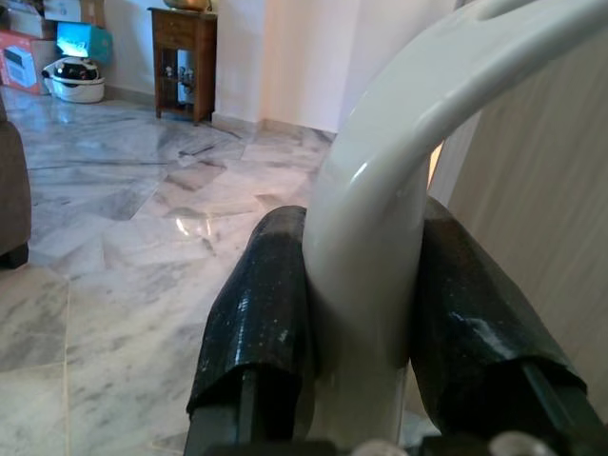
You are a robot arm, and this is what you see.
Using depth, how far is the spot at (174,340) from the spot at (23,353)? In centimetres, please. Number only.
34.7
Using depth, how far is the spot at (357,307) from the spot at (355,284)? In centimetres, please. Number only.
0.5
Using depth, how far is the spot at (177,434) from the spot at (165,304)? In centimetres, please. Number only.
41.4
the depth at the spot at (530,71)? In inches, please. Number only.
2.9
